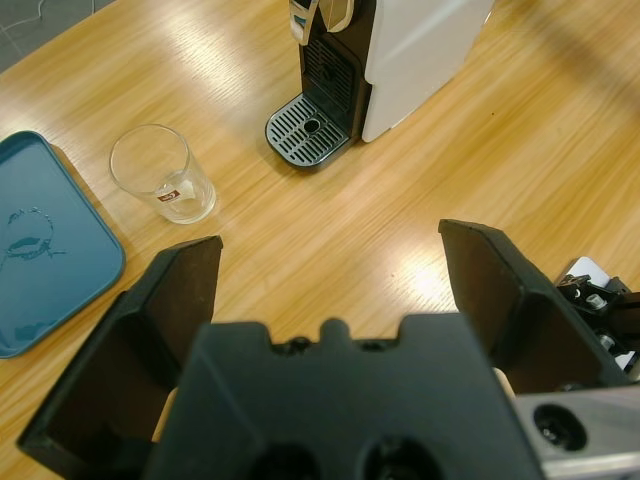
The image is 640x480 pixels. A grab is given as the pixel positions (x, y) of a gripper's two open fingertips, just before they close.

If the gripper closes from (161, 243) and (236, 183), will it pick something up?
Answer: No

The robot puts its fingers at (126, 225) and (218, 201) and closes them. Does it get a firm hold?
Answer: No

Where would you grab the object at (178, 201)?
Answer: [[123, 201], [197, 145]]

